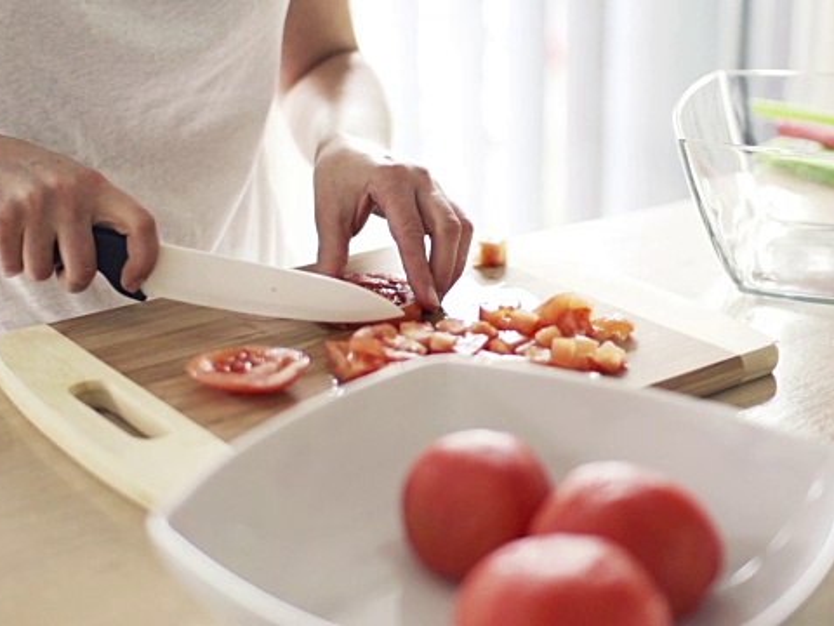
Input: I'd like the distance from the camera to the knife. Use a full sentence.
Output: The scene depth at the knife is 118.0 cm.
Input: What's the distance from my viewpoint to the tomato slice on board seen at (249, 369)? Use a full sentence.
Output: The tomato slice on board seen at (249, 369) is at a depth of 113.8 cm.
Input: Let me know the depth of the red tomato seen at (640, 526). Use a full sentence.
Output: The red tomato seen at (640, 526) has a depth from the camera of 84.5 cm.
